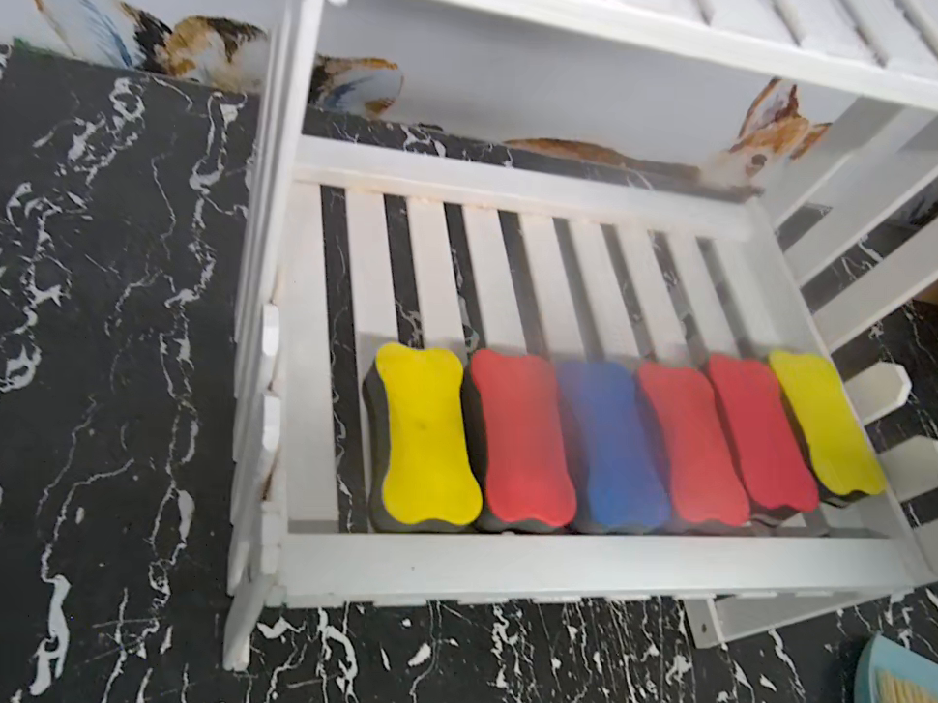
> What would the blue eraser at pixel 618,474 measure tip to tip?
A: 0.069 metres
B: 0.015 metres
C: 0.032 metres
A
